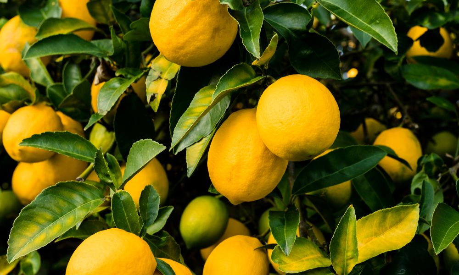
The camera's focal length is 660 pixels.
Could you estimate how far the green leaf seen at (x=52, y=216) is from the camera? 527 mm
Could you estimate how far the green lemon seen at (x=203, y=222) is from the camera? 655 mm
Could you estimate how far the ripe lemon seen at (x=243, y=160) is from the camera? 513 mm
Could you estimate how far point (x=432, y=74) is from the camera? 758 mm
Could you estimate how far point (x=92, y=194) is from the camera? 556 mm
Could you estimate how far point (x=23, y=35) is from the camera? 760 mm
